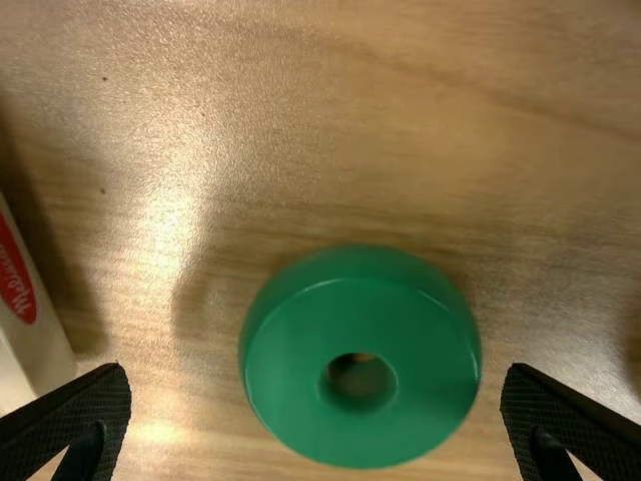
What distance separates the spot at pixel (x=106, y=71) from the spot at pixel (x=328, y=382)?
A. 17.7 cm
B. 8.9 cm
B.
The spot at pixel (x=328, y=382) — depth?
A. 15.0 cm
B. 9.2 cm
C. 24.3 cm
B.
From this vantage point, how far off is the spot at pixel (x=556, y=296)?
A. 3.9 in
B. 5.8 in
A.
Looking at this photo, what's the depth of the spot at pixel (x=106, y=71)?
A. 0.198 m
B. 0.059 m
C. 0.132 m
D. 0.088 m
D.
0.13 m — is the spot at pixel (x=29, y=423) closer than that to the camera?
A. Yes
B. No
A.
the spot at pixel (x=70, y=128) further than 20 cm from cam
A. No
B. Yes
A.
